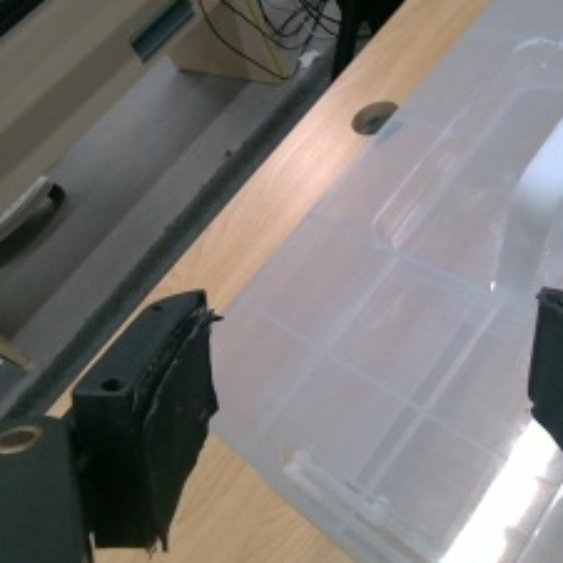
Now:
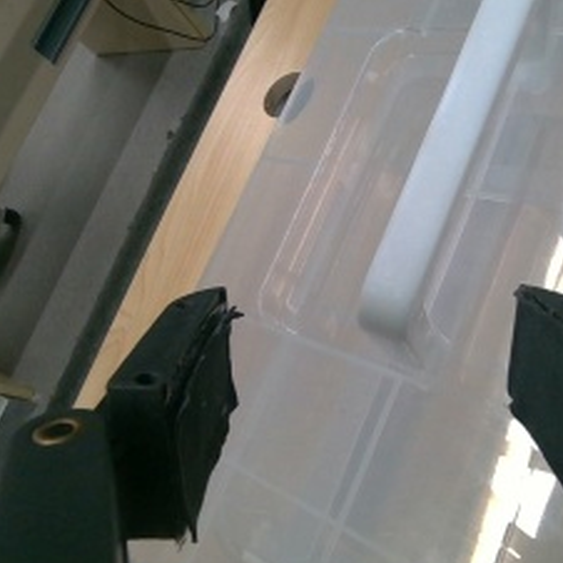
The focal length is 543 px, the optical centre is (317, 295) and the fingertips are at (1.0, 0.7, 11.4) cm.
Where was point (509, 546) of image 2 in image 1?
[537, 533]
